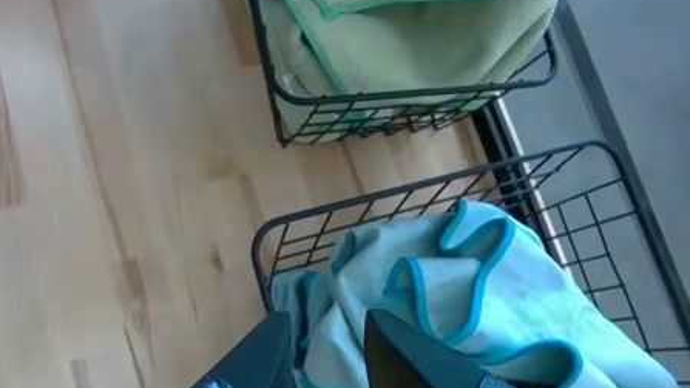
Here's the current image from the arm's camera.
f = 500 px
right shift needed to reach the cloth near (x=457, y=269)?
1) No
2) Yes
2

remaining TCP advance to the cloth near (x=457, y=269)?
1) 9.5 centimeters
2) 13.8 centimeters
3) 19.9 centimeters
3

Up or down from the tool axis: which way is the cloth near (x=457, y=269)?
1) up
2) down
2

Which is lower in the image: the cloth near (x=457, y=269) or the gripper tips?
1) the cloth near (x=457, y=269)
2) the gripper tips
2

